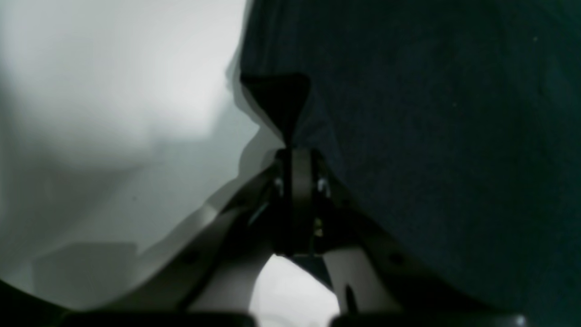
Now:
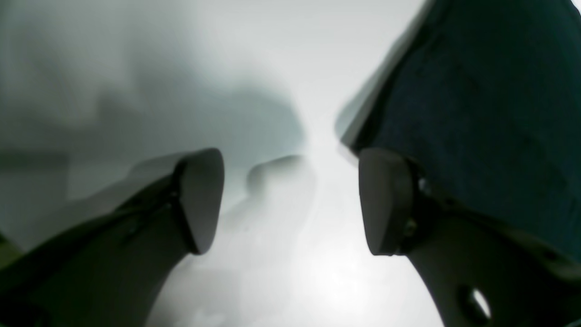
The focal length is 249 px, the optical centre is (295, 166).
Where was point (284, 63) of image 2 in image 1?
[127, 31]
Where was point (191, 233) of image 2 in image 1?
on the gripper
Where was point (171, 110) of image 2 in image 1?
[26, 111]
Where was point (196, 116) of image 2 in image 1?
[52, 108]
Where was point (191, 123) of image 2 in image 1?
[48, 116]
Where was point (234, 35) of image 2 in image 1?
[69, 23]
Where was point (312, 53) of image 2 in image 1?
[154, 12]
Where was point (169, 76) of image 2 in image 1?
[15, 81]
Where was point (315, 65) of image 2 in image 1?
[161, 22]
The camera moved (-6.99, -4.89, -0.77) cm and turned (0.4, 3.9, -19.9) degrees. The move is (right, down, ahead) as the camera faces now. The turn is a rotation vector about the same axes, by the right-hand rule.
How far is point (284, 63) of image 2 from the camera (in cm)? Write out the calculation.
Same point in image 1: (127, 31)
Lens distortion: small
With the camera's turn undone = (127, 31) rotated by (-0.4, -3.9, 19.9) degrees = (162, -26)
Shift in x = 162 - 284 = -122 px
Pixels from centre = 162 - 295 = -133 px
Depth = (focal length * move right - pixels from centre * move ahead) / shift = (249 * (-6.99) - (-133) * (-0.77)) / (-122) = (-1740.51 - 102.41) / (-122) = -1842.92 / (-122) = 15.1 cm
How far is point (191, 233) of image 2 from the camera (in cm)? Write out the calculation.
Same point in image 1: it moves with the camera, so can't triangulate
Depth by eye: about 8.2 cm
